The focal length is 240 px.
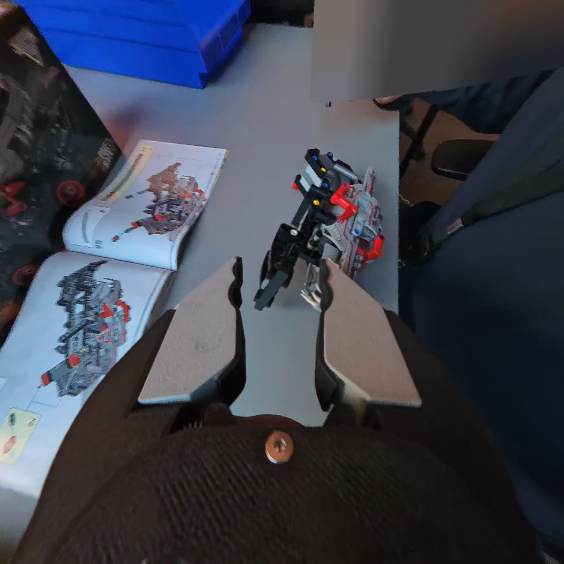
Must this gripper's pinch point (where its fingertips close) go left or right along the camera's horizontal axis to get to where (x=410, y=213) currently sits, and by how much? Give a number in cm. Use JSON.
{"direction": "right", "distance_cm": 21.6}

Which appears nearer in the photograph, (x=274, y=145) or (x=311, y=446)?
(x=311, y=446)

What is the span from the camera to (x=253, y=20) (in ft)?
1.574

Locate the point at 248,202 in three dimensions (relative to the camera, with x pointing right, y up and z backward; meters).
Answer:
(-0.041, 0.098, -0.291)

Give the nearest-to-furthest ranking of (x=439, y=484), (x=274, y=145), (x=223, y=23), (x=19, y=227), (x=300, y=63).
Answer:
(x=439, y=484) < (x=19, y=227) < (x=274, y=145) < (x=223, y=23) < (x=300, y=63)

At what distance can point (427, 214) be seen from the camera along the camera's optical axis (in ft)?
1.285

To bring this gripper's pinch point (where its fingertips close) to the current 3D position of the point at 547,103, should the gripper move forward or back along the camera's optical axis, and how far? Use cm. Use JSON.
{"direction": "forward", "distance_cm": 4.4}

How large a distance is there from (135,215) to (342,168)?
0.231 metres

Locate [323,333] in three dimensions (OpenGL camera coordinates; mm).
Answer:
(15, -18, -83)

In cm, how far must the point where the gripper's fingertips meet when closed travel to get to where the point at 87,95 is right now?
48.0

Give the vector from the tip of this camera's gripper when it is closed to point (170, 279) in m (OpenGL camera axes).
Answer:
(-0.116, -0.013, -0.095)

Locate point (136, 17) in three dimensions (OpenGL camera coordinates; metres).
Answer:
(-0.193, 0.351, -0.314)

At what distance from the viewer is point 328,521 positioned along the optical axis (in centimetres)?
4.1

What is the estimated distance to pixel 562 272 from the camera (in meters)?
0.160

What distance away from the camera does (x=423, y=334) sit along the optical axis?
0.264 metres

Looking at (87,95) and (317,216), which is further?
(87,95)

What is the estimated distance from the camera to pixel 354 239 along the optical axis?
0.197 m

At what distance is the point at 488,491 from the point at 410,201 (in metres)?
1.333

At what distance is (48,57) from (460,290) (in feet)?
1.481

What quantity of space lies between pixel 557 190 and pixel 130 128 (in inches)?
19.19

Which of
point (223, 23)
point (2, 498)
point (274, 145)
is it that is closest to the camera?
point (2, 498)

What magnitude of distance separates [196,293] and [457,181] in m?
1.536

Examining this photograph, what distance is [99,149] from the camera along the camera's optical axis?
0.951 ft

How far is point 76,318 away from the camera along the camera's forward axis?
22.2 cm

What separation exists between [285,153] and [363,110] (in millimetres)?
150

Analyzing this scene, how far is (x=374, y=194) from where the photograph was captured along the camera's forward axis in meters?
0.295

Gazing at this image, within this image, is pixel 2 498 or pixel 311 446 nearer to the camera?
pixel 311 446
